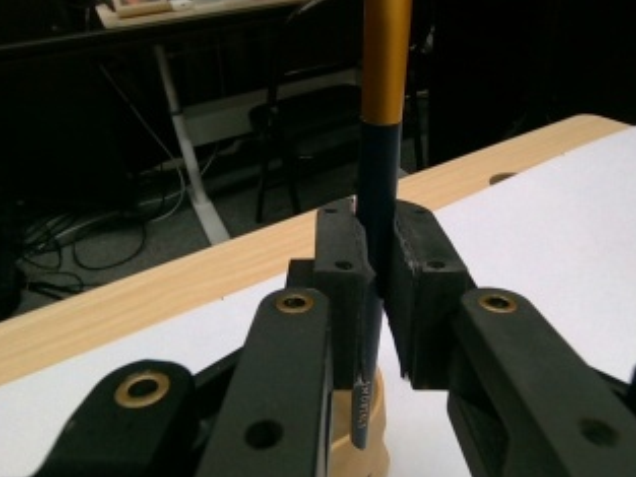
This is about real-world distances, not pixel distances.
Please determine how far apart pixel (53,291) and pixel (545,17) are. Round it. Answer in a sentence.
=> Pixel (53,291) and pixel (545,17) are 66 inches apart.
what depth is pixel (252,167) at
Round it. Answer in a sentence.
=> Relative to the camera, pixel (252,167) sits at a depth of 79 inches.
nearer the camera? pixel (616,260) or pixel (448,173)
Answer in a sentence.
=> For pixel (616,260) versus pixel (448,173), closer to the camera is pixel (616,260).
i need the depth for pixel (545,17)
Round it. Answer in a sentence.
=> The depth at pixel (545,17) is 45 inches.
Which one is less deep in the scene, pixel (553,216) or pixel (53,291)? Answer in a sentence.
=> In the comparison between pixel (553,216) and pixel (53,291), the closer to the camera is pixel (553,216).
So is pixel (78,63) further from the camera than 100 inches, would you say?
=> nope
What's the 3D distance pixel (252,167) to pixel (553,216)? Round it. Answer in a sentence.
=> The distance separating pixel (252,167) and pixel (553,216) is roughly 67 inches.
